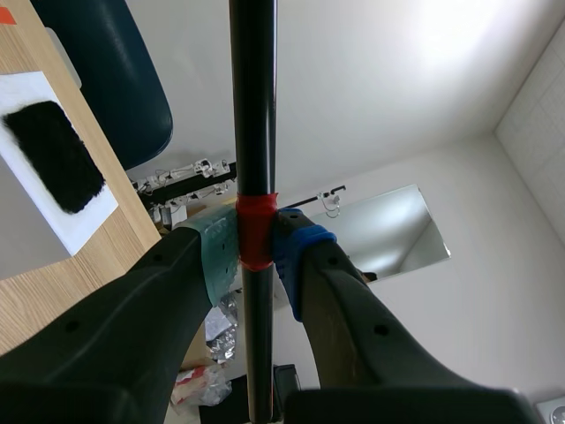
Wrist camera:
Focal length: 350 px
Operator: What depth would a depth sensor at the camera report for point 490,71?
A) 3.5 ft
B) 6.5 ft
Robot: B)
Operator: How far back from point 0,295 is point 548,262 along the optical axis?
A) 4.0 ft
B) 6.7 ft
Robot: B)
Operator: Point 509,280: how much farther than point 212,388?
A) 1.2 ft
B) 1.9 ft
Robot: A)
Operator: What distance separates point 391,224 from point 424,329?
A) 1.3 ft
B) 2.6 ft
C) 5.2 ft
Robot: B)
Operator: From this vantage point, how far off is point 424,329?
A) 4.1 ft
B) 7.7 ft
Robot: B)
Operator: Point 391,224 is how far from the camera?
A) 17.7 ft
B) 35.6 ft
C) 4.3 ft
D) 8.8 ft
Robot: D)
Operator: Please give distance of point 0,295 from point 548,262.
A) 9.5 ft
B) 5.8 ft
Robot: A)
